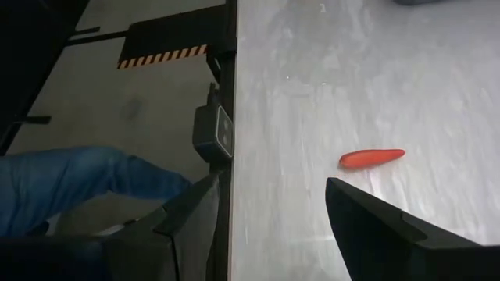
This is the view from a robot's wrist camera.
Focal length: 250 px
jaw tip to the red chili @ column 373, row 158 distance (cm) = 16.0
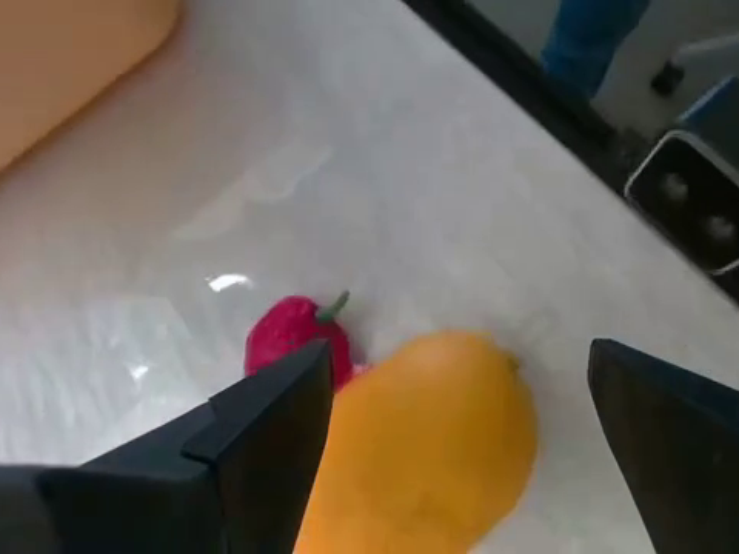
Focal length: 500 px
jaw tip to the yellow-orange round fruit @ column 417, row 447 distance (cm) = 2.9
